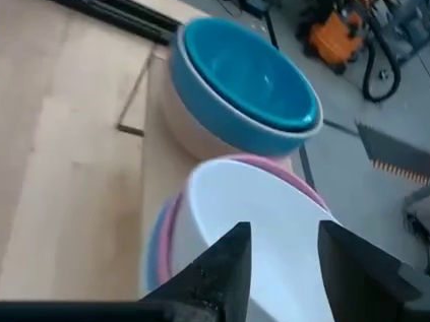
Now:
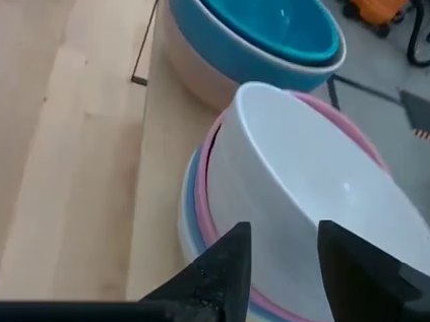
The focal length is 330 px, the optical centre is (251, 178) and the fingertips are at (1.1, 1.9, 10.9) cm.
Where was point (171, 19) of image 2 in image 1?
[170, 85]
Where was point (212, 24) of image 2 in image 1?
[210, 95]
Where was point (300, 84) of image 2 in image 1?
[284, 147]
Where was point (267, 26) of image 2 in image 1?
[253, 92]
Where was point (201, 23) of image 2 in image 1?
[200, 93]
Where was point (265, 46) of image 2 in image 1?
[253, 113]
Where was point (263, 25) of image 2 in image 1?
[249, 91]
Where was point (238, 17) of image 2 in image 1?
[228, 86]
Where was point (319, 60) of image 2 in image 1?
[300, 126]
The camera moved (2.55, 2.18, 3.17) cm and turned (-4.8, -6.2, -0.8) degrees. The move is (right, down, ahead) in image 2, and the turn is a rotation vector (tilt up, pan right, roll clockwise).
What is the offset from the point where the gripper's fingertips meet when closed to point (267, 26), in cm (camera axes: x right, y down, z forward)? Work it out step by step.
In image 1: (253, 92)
Lens distortion: small
Without the rotation = (253, 92) rotated by (4.8, 6.2, 0.8) degrees = (291, 61)
Disparity in y = 61 - 26 = 35 px
Pixels from centre = 61 - 178 = -117 px
Depth = (focal length * move down - pixels from centre * move ahead) / disparity = (330 * 2.18 - (-117) * 3.17) / 35 = (719.4 - (-370.89)) / 35 = 1090.29 / 35 = 31.2 cm
Right of the camera = (x - centre x) * depth / focal length = (267 - 251) * 31.2 / 330 = 1.5 cm
Down from the camera = (y - centre y) * depth / focal length = (26 - 178) * 31.2 / 330 = -14.4 cm
Offset = (right, down, depth) - fingertips = (1.5, -14.4, 31.2) - (1.1, 1.9, 10.9) = (0.4, -16.3, 20.3) cm
Between the fingers? no
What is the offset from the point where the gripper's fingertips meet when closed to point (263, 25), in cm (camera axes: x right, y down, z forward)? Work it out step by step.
In image 1: (249, 91)
Lens distortion: small
Without the rotation = (249, 91) rotated by (4.8, 6.2, 0.8) degrees = (287, 60)
Disparity in y = 60 - 25 = 35 px
Pixels from centre = 60 - 178 = -118 px
Depth = (focal length * move down - pixels from centre * move ahead) / disparity = (330 * 2.18 - (-118) * 3.17) / 35 = (719.4 - (-374.06)) / 35 = 1093.46 / 35 = 31.2 cm
Right of the camera = (x - centre x) * depth / focal length = (263 - 251) * 31.2 / 330 = 1.1 cm
Down from the camera = (y - centre y) * depth / focal length = (25 - 178) * 31.2 / 330 = -14.5 cm
Offset = (right, down, depth) - fingertips = (1.1, -14.5, 31.2) - (1.1, 1.9, 10.9) = (0.0, -16.4, 20.3) cm
Between the fingers? no
